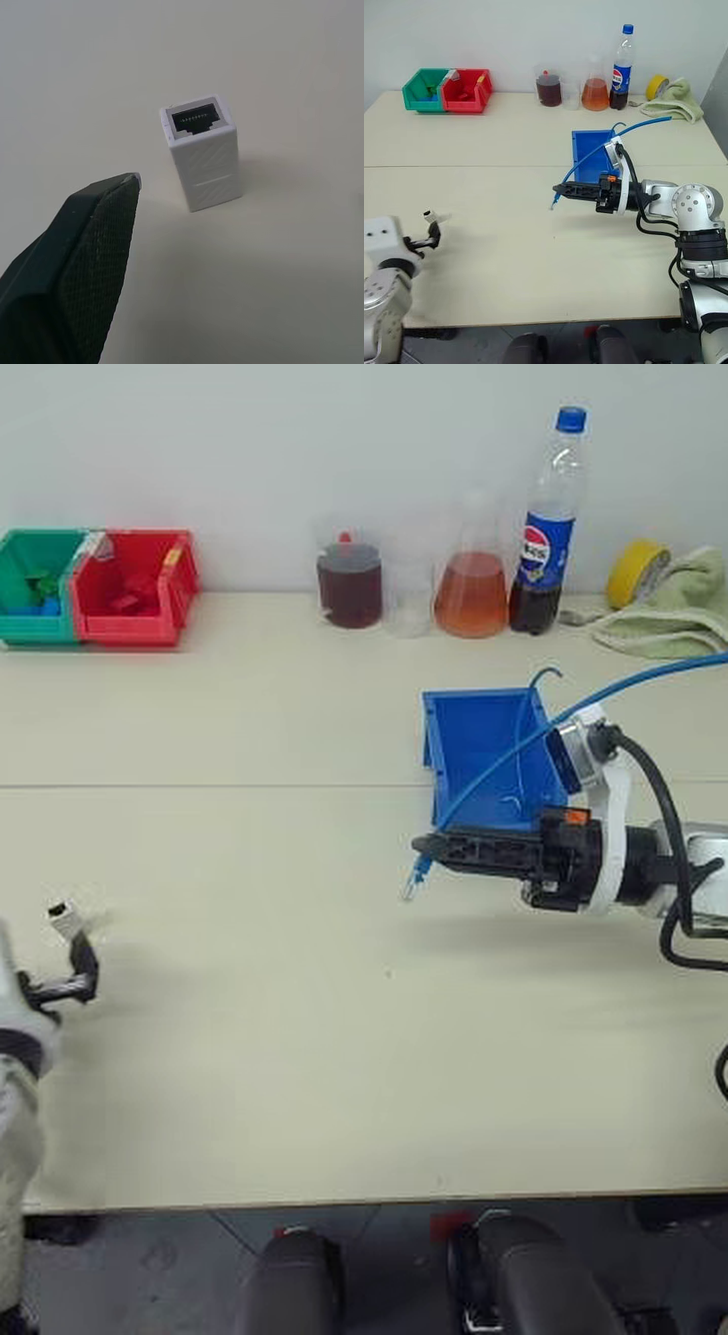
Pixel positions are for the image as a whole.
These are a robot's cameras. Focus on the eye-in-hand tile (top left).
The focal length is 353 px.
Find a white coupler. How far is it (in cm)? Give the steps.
Position in the image: (201, 151)
Endpoints: (174, 161), (237, 142)
Span in the image = √((237 - 174)² + (161 - 142)²) = 66 px
Physical span ≈ 1.9 cm
Distance from the camera = focal length · physical span / span in the image = 353 · 1.9 / 66 = 10.2 cm
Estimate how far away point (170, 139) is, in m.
0.097
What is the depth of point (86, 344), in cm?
6.5
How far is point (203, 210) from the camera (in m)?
0.121
